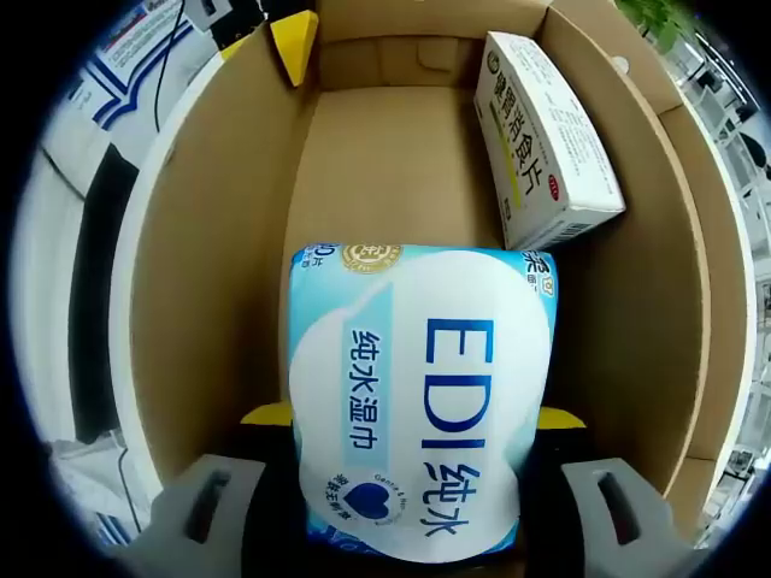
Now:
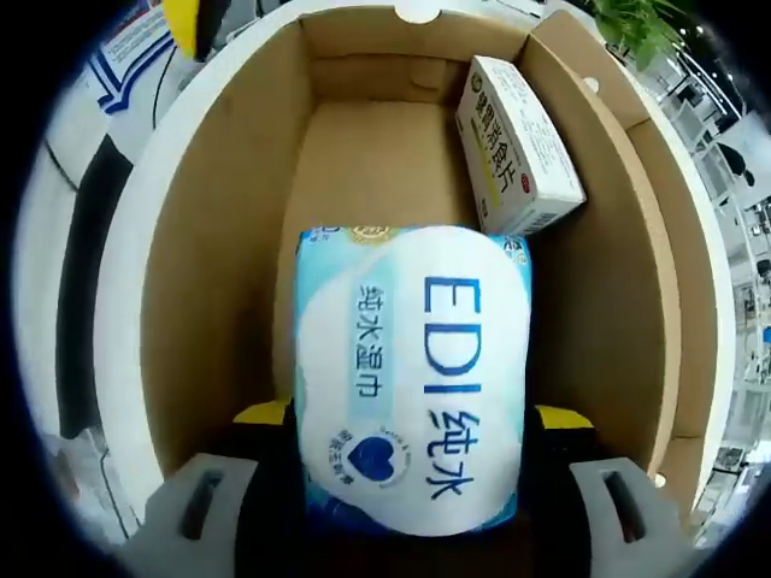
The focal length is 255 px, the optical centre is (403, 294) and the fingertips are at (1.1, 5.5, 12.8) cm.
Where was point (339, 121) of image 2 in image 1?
[342, 111]
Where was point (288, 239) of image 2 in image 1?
[290, 248]
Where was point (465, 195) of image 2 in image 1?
[486, 192]
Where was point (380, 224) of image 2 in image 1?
[382, 242]
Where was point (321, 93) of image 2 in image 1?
[323, 82]
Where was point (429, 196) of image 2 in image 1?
[443, 195]
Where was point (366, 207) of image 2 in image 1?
[374, 211]
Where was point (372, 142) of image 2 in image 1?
[381, 134]
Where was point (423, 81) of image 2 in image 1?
[433, 62]
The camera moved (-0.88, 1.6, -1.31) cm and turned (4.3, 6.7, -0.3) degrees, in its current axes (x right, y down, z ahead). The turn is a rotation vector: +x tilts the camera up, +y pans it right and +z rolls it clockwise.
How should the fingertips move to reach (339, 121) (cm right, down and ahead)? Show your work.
Same point in image 1: (342, 111)
Lens distortion: too large to triangulate
Depth by eye ≈ 15.4 cm
Right of the camera ≈ -4.8 cm
Down from the camera ≈ -13.0 cm
Offset = (right, down, depth) - fingertips = (-4.8, -13.0, 15.4) - (1.1, 5.5, 12.8) = (-5.9, -18.5, 2.6) cm
If I closed now, would that point be between the fingertips? no
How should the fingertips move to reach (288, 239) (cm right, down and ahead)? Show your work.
Same point in image 1: (290, 248)
Lens distortion: small
Corrected for the turn = (290, 248) rotated by (-4.3, -6.7, 0.3) degrees = (254, 265)
Disparity in x = 254 - 288 = -34 px
Pixels from centre = 254 - 403 = -149 px
Depth = (focal length × move right - pixels from centre × move ahead) / disparity = (255 × (-0.88) - (-149) × (-1.31)) / (-34) = (-224.4 - 195.19) / (-34) = -419.59 / (-34) = 12.3 cm
Right of the camera ≈ -6.1 cm
Down from the camera ≈ -2.9 cm
Offset = (right, down, depth) - fingertips = (-6.1, -2.9, 12.3) - (1.1, 5.5, 12.8) = (-7.2, -8.4, -0.5) cm
If I closed now, would that point be between the fingertips? no
